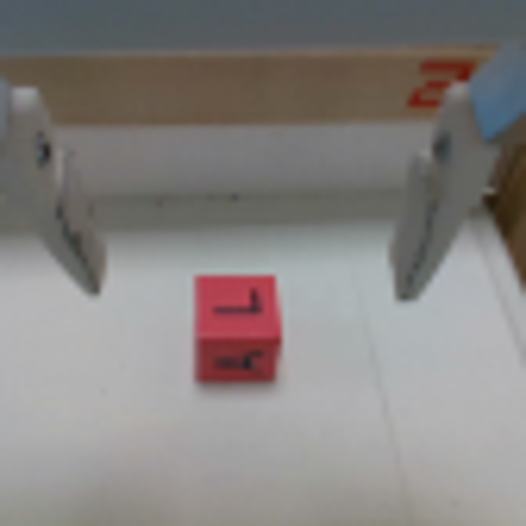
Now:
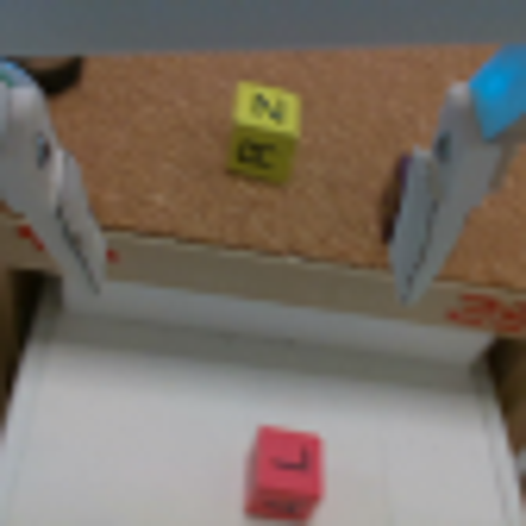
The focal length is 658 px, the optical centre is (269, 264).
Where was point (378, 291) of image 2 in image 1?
[311, 77]
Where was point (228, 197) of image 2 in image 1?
out of view
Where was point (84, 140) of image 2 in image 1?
out of view
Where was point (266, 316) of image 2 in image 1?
[194, 162]
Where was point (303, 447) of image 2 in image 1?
[254, 289]
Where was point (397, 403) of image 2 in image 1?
[371, 239]
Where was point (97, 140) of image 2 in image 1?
out of view
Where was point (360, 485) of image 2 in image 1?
[337, 331]
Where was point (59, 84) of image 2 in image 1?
out of view
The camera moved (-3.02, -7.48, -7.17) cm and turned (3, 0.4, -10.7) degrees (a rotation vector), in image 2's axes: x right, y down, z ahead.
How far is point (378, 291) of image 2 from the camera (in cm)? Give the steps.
Same point in image 1: (311, 77)
Lens distortion: small
Corrected for the turn = (311, 77) rotated by (-3, -0.4, 10.7) degrees = (336, 124)
Parallax in y = 124 - 291 = -167 px
Pixels from centre = 124 - 264 = -140 px
Depth = (focal length * move down - pixels from centre * move ahead) / parallax = (658 * (-7.48) - (-140) * (-7.17)) / (-167) = (-4921.84 - 1003.8) / (-167) = -5925.64 / (-167) = 35.5 cm
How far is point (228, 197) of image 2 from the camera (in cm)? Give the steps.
Same point in image 1: out of view, so can't triangulate
Depth by eye ~ 35.2 cm
